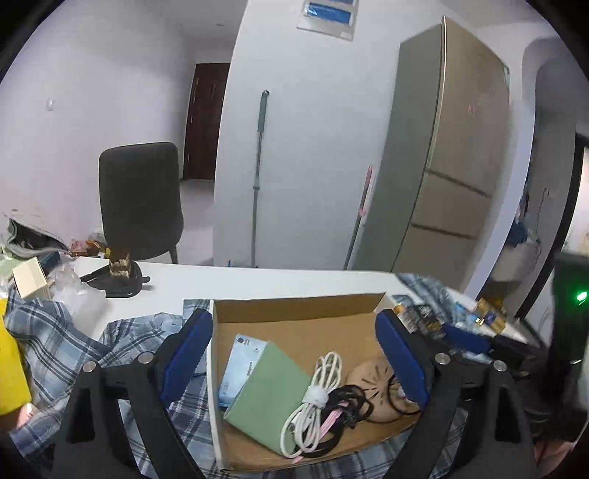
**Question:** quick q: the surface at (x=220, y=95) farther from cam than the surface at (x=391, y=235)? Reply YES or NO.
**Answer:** YES.

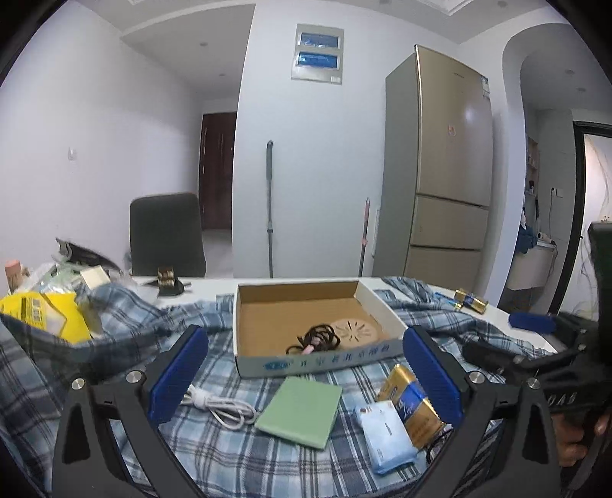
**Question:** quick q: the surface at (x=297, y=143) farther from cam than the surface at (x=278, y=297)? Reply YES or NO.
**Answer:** YES.

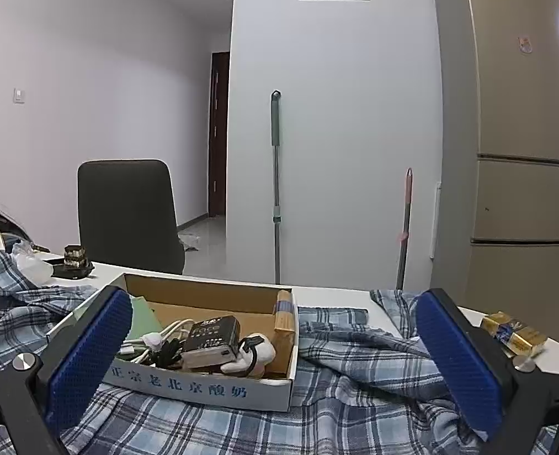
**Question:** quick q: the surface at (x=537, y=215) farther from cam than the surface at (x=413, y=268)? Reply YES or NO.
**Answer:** NO.

